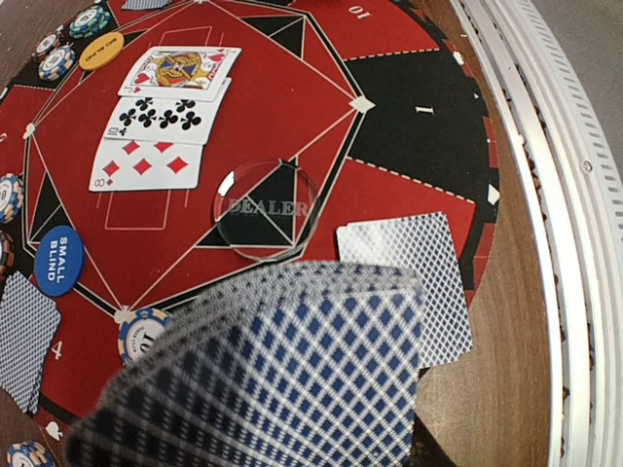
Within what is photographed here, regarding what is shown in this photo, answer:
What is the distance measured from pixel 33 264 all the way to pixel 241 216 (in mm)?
163

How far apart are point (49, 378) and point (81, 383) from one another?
30 mm

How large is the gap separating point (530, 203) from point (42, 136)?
1.278ft

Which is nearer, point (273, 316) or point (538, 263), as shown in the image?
point (273, 316)

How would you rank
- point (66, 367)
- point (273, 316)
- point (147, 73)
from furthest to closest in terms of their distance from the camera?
point (147, 73), point (66, 367), point (273, 316)

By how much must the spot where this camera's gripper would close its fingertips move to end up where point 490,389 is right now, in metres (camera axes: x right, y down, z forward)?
(0.102, 0.036, 0.074)

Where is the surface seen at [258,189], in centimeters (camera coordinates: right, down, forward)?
(-3.6, -3.2, 18.8)

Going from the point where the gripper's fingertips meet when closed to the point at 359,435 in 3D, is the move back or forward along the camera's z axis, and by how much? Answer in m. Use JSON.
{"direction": "back", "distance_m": 0.038}

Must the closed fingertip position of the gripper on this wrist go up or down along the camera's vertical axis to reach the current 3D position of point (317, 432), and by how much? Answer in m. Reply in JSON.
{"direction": "up", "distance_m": 0.019}

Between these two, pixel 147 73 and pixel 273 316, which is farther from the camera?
pixel 147 73

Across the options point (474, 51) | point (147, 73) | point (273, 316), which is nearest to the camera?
point (273, 316)

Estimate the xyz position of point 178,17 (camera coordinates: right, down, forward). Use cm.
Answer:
(-13.1, -20.9, 23.4)

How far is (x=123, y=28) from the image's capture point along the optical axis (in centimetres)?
23.2

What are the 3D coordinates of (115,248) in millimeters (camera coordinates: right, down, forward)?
(-129, 3, 179)

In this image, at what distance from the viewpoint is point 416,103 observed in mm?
212

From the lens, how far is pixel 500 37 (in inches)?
9.74

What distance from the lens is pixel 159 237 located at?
0.596 ft

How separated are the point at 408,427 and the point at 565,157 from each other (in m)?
0.26

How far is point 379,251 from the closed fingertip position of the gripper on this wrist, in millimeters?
104

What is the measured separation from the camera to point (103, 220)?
0.18 metres

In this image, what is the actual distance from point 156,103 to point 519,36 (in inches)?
13.42

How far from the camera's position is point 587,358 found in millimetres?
171

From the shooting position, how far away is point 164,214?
18.5cm

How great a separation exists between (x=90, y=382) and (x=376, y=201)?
8.32 inches

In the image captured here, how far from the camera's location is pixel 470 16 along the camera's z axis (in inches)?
9.93

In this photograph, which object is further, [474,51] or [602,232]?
[474,51]

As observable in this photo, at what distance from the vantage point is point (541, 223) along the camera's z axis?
0.20 m
